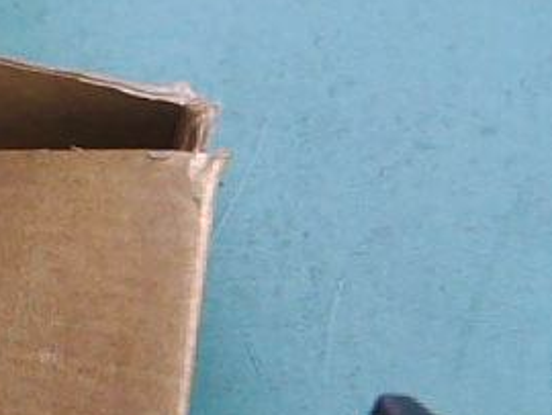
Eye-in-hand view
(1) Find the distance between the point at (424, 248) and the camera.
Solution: Roughly 0.327 meters
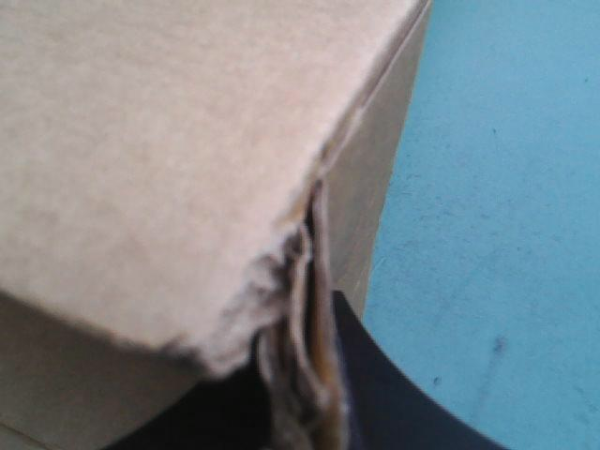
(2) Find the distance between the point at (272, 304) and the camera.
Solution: Roughly 0.084 meters
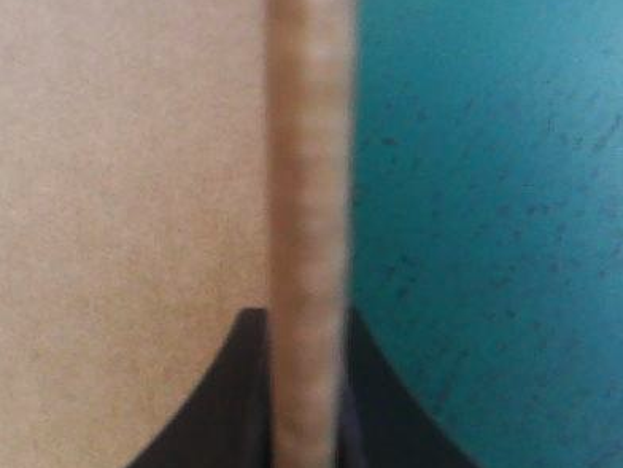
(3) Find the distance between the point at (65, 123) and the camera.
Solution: Roughly 0.143 meters
